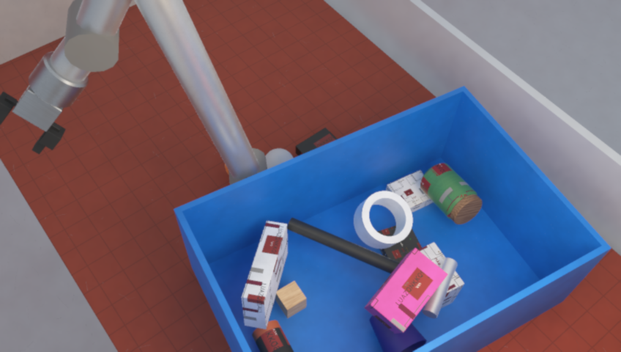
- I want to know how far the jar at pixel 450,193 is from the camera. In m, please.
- 1.19 meters
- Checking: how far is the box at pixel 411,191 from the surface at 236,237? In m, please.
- 0.38 meters
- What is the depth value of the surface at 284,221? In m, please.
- 1.23 meters
